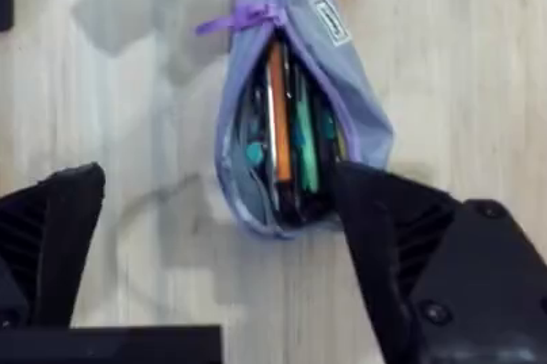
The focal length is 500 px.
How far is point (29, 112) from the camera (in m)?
0.45
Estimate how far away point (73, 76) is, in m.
0.45
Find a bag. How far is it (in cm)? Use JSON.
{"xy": [285, 10], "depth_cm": 33.4}
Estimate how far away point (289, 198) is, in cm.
39.0
